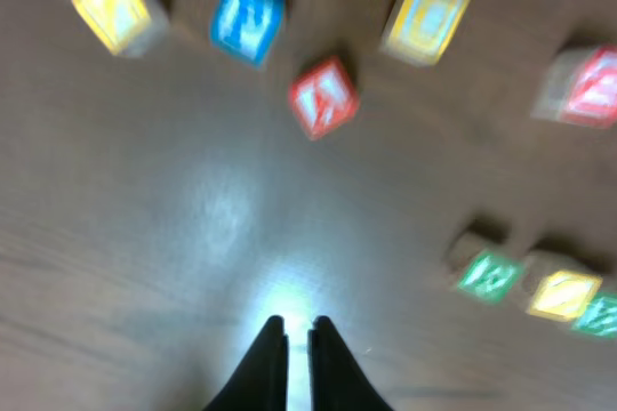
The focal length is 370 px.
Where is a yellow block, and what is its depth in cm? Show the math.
Position in the image: (568, 289)
Opposite edges: (537, 289), (589, 301)
Size in pixels = sqrt((589 - 537)^2 + (301 - 289)^2) = 53 px
Physical size ≈ 3.5 cm
Distance from the camera = focal length * physical size / size in pixels = 370 * 3.5 / 53 = 24.4 cm
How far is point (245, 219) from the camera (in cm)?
26.2
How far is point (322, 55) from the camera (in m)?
0.224
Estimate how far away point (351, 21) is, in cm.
21.8
